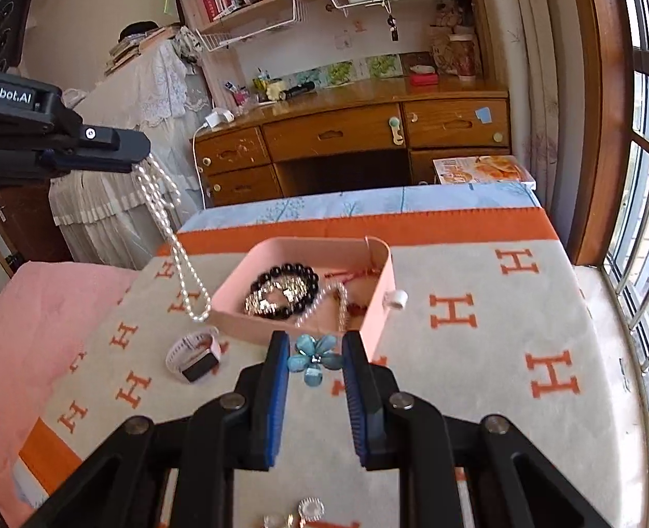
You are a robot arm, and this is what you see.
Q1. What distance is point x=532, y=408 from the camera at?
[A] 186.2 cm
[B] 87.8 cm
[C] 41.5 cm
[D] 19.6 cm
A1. [D] 19.6 cm

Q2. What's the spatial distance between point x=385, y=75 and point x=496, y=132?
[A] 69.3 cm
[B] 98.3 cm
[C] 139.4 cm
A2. [A] 69.3 cm

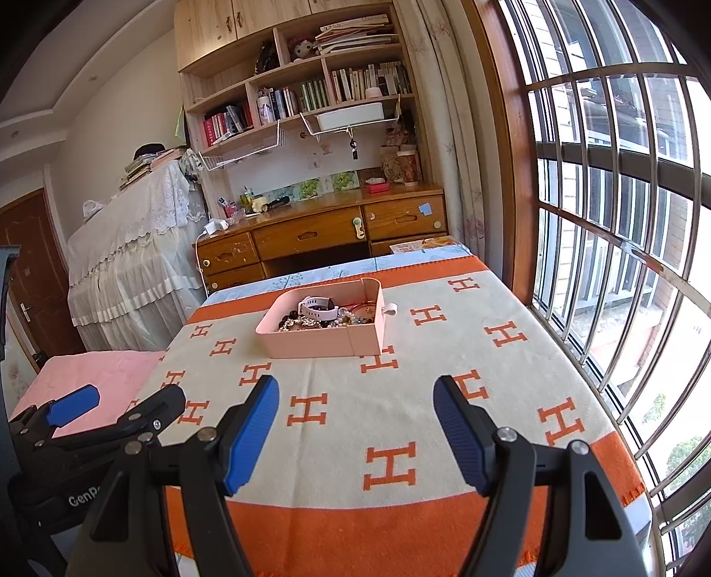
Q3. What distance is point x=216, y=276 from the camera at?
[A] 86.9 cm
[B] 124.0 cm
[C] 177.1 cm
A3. [B] 124.0 cm

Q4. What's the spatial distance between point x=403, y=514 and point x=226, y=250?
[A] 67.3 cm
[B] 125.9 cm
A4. [B] 125.9 cm

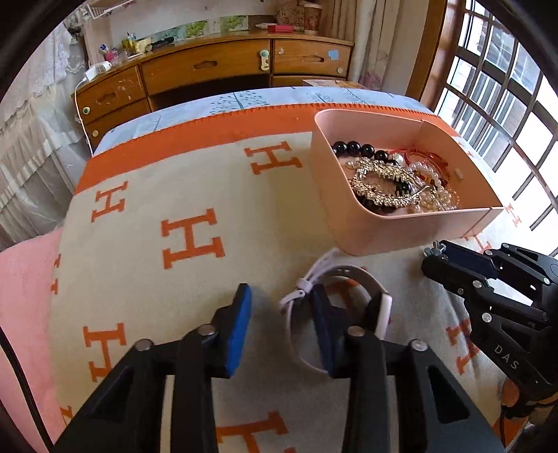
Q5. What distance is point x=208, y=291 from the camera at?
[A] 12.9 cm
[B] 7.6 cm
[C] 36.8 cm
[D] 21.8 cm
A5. [A] 12.9 cm

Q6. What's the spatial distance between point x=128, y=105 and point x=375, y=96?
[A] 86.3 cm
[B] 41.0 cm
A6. [A] 86.3 cm

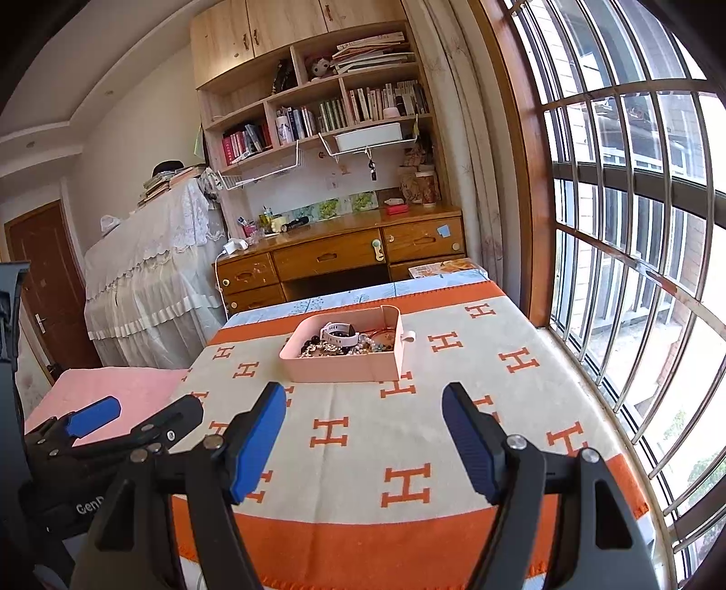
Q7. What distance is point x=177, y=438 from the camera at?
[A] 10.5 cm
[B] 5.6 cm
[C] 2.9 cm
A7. [A] 10.5 cm

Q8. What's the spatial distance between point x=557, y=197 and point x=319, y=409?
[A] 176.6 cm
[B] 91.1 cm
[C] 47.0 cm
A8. [B] 91.1 cm

